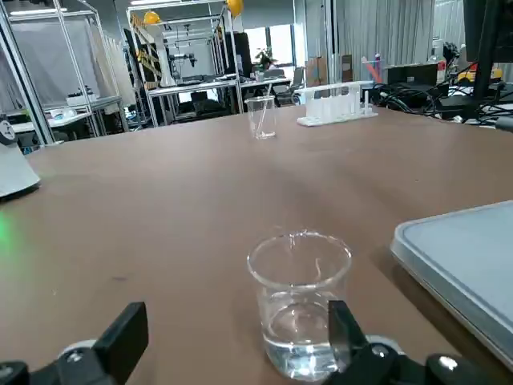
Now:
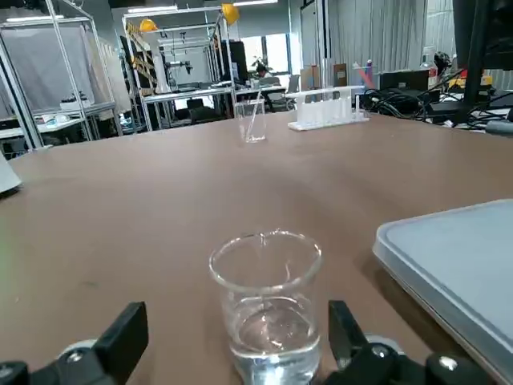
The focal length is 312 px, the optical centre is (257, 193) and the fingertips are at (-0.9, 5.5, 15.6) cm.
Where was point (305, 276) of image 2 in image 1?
[336, 276]
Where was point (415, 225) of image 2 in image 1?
[432, 225]
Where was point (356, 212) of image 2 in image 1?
[370, 211]
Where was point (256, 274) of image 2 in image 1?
[287, 271]
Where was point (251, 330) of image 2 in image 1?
[282, 323]
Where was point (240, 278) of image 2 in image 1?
[273, 275]
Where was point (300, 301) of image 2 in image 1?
[328, 297]
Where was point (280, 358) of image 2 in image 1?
[314, 349]
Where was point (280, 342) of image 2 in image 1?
[309, 334]
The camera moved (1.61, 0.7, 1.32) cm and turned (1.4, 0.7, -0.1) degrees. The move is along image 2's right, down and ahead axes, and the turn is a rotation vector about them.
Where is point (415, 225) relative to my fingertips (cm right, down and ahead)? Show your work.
Match in image 1: (432, 225)
Lens distortion: small
Corrected for the turn = (432, 225) rotated by (-1.4, -0.7, 0.1) degrees = (427, 233)
Parallax in x = 427 - 415 = 12 px
Pixels from centre = 427 - 257 = 170 px
Depth = (focal length * move right - pixels from centre * move ahead) / parallax = (312 * 1.61 - 170 * 1.32) / 12 = (502.32 - 224.4) / 12 = 277.92 / 12 = 23.2 cm
Right of the camera: about 11.9 cm
Down from the camera: about 2.4 cm
Offset = (right, down, depth) - fingertips = (11.9, 2.4, 23.2) - (-0.9, 5.5, 15.6) = (12.8, -3.1, 7.6) cm
If I closed now, would that point be between the fingertips? no
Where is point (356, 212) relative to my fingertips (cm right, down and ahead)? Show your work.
Match in image 1: (370, 211)
Lens distortion: small
Corrected for the turn = (370, 211) rotated by (-1.4, -0.7, 0.1) degrees = (366, 219)
Parallax in x = 366 - 356 = 10 px
Pixels from centre = 366 - 257 = 109 px
Depth = (focal length * move right - pixels from centre * move ahead) / parallax = (312 * 1.61 - 109 * 1.32) / 10 = (502.32 - 143.88) / 10 = 358.44 / 10 = 35.8 cm
Right of the camera = (x - centre x) * depth / focal length = (356 - 257) * 35.8 / 312 = 11.4 cm
Down from the camera = (y - centre y) * depth / focal length = (212 - 193) * 35.8 / 312 = 2.2 cm
Offset = (right, down, depth) - fingertips = (11.4, 2.2, 35.8) - (-0.9, 5.5, 15.6) = (12.3, -3.3, 20.2) cm
If I closed now, would that point be between the fingertips? no
